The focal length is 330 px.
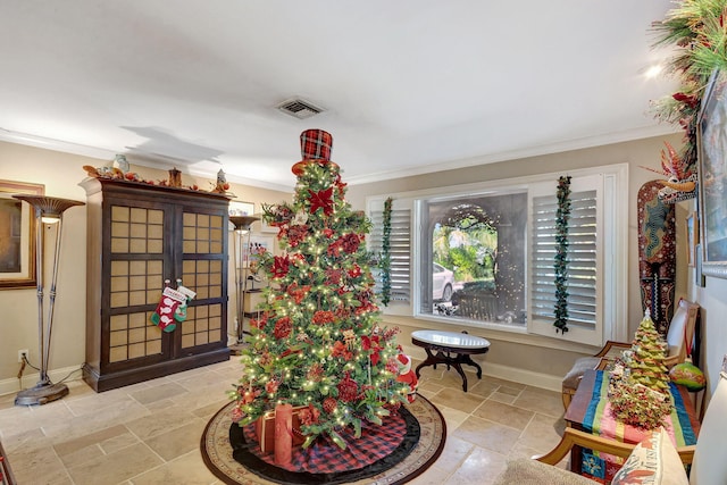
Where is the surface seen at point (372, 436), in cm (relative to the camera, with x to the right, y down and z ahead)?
(6, 145, 250)

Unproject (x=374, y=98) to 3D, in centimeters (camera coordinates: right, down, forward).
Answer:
(8, -107, 247)

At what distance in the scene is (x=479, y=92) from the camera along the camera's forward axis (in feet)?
7.77

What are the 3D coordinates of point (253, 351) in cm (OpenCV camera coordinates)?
(-84, 83, 255)

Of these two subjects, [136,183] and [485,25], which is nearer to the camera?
[485,25]

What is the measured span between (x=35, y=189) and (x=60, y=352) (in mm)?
1713

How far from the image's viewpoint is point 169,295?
374cm

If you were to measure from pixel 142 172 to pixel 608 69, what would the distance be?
4.66 meters

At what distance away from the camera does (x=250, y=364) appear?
249 centimetres

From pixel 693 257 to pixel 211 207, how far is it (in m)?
4.63

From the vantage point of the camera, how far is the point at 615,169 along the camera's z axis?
121 inches

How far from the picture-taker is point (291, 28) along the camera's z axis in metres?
1.71

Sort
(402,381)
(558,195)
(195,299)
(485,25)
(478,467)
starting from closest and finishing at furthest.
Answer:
(485,25), (478,467), (402,381), (558,195), (195,299)

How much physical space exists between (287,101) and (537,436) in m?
3.15

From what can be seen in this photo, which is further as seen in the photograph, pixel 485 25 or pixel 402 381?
pixel 402 381

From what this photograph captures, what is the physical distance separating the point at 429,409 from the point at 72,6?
3.53 meters

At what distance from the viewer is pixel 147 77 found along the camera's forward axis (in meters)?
2.18

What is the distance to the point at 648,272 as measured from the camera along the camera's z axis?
9.43 feet

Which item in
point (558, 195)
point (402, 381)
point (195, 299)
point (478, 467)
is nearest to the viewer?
point (478, 467)

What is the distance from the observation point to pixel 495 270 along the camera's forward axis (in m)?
4.03

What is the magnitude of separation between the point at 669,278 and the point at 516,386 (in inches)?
67.0

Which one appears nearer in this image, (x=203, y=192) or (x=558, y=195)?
(x=558, y=195)

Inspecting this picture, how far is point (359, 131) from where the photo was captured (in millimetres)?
3117
